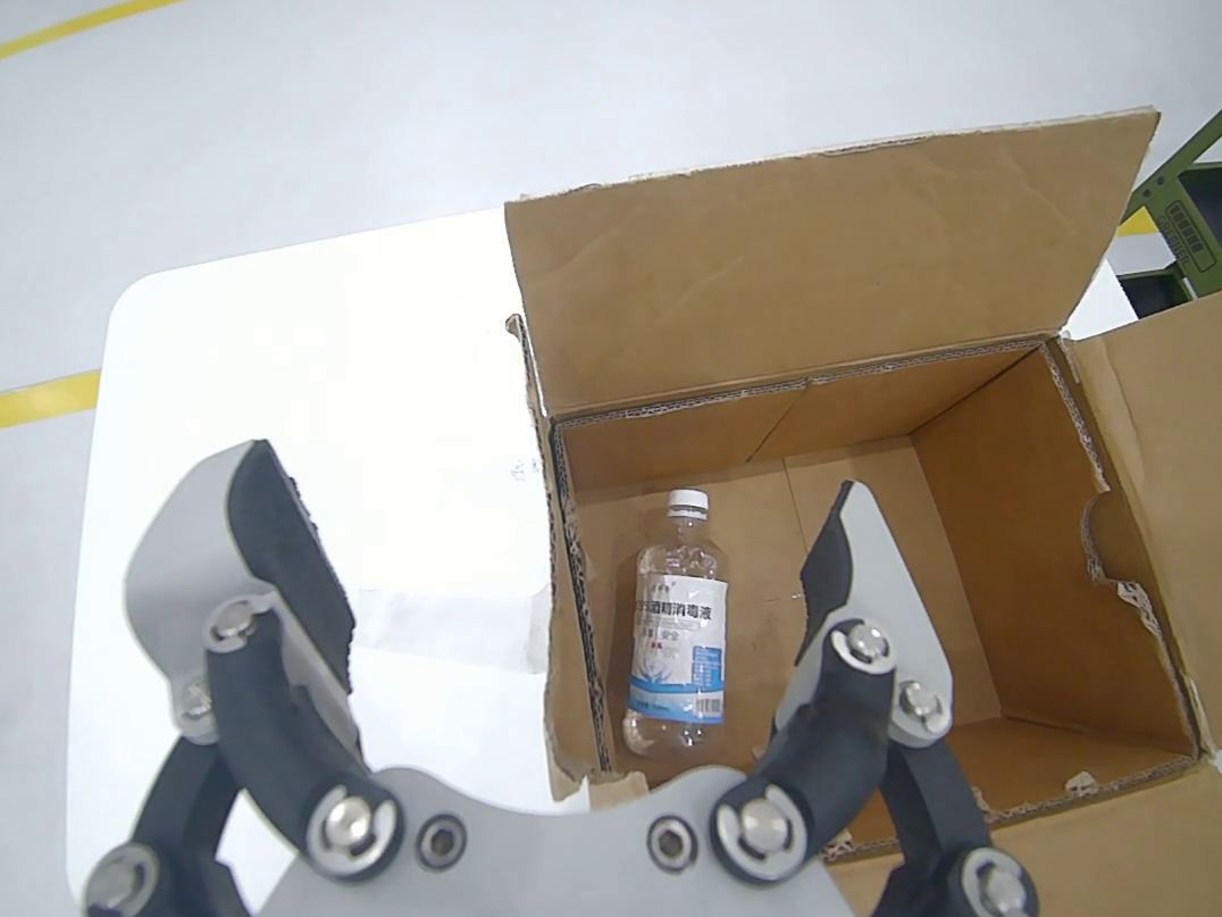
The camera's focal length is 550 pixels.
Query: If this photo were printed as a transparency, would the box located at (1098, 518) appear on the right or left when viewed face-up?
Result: Right.
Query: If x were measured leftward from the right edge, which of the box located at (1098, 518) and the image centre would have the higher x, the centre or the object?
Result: The centre.
